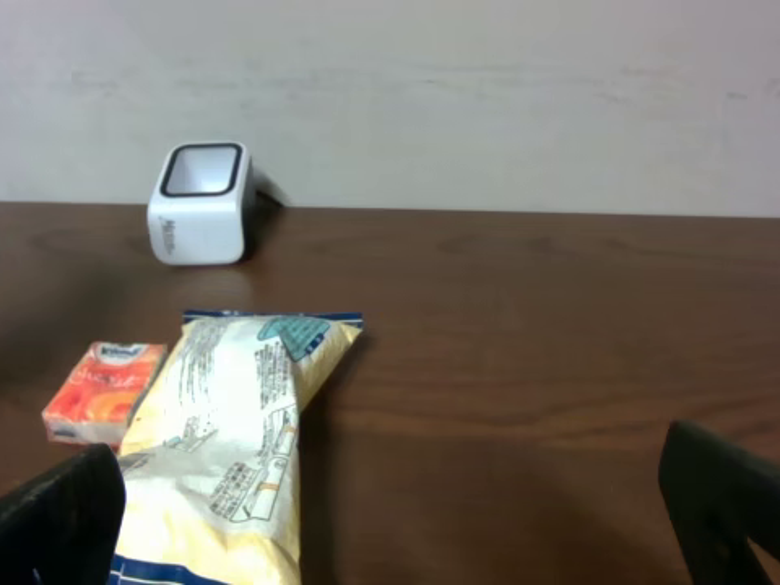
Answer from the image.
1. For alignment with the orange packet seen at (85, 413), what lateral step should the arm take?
My estimate is 16.9 centimeters to the left.
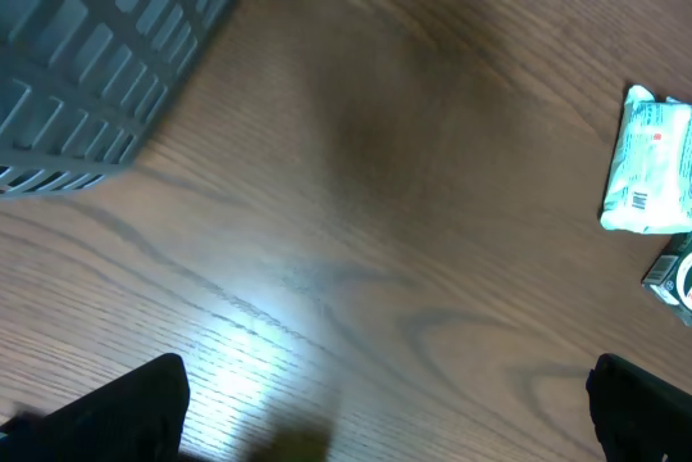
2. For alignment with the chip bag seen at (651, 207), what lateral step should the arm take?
My estimate is 22.2 centimeters to the right.
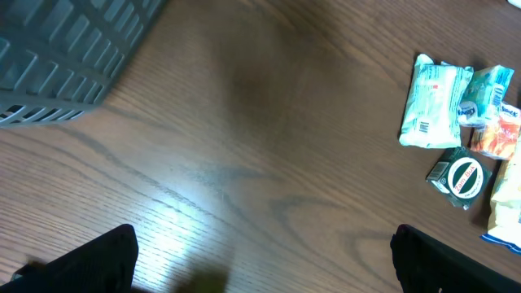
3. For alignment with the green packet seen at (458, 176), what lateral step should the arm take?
My estimate is 26.6 centimeters to the right.
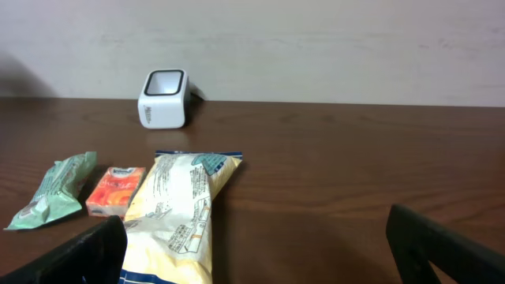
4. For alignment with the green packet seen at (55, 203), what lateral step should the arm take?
My estimate is 22.9 centimeters to the left.
